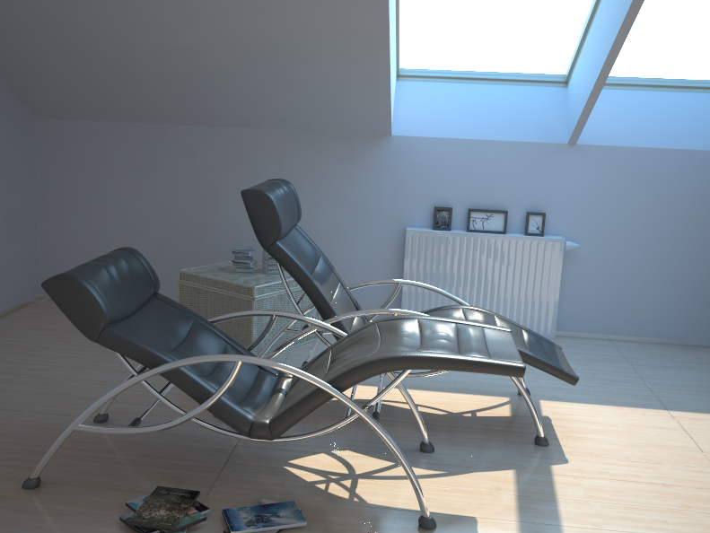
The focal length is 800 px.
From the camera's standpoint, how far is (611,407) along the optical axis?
4805 millimetres

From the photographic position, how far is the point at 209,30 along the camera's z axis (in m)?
4.97

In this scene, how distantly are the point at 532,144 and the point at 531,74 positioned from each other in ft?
1.97

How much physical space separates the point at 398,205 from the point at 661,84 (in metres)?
2.20

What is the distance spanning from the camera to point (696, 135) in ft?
19.8

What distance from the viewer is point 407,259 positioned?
6.21m

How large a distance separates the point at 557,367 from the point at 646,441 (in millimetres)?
657

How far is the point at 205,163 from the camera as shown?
6327mm

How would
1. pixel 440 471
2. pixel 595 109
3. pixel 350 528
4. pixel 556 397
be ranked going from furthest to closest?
pixel 595 109 → pixel 556 397 → pixel 440 471 → pixel 350 528

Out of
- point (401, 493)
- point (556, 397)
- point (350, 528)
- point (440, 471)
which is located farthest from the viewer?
point (556, 397)

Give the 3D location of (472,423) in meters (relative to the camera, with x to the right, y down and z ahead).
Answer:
(0.65, 0.87, 4.43)

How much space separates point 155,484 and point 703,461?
2.72 m

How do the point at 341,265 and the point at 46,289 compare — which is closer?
the point at 46,289

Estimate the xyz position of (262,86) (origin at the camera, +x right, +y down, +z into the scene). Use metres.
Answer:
(-0.65, -1.27, 5.59)

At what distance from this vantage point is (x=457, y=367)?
10.6 feet

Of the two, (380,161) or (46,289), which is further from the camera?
(380,161)

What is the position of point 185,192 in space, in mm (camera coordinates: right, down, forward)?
(-1370, -598, 6386)

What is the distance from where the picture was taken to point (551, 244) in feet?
20.0

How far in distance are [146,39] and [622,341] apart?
4176mm

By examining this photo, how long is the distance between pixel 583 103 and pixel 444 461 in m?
2.87

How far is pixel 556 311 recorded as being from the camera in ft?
20.3

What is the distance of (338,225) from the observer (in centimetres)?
633
